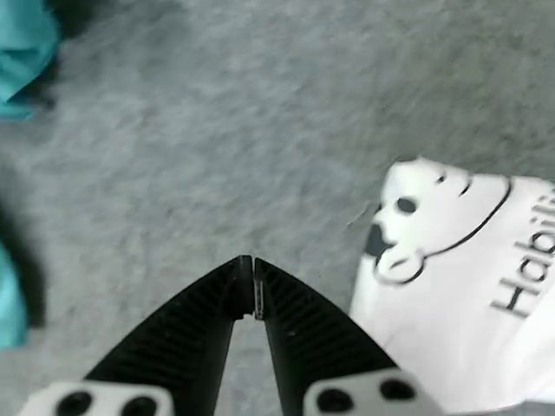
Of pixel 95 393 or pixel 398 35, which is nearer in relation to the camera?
pixel 95 393

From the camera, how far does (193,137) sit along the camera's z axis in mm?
226

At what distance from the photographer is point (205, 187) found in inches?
9.16

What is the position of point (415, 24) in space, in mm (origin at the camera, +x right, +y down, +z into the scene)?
(80, -96, 213)

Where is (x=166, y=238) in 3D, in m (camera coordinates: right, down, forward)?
(-0.061, 0.022, 0.239)

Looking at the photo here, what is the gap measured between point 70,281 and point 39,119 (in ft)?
0.324

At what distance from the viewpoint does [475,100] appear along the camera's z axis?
0.221 meters

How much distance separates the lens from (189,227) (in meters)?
0.238

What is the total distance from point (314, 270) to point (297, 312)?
143 mm

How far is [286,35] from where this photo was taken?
214mm

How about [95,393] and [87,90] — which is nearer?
[95,393]

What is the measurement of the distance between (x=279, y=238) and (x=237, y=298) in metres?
0.121

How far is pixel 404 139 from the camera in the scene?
226 millimetres

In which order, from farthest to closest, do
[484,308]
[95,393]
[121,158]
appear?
[121,158] > [484,308] > [95,393]

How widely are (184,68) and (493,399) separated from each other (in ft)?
0.761

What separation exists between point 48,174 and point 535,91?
0.281 meters

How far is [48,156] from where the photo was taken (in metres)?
0.229

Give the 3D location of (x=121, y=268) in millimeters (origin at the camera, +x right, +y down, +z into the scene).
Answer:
(-89, 40, 243)

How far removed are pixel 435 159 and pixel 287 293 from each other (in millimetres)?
156

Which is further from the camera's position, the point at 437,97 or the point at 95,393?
the point at 437,97

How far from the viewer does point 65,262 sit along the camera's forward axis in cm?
24.3

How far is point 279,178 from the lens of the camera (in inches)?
9.12

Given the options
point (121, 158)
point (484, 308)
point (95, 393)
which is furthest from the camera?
point (121, 158)
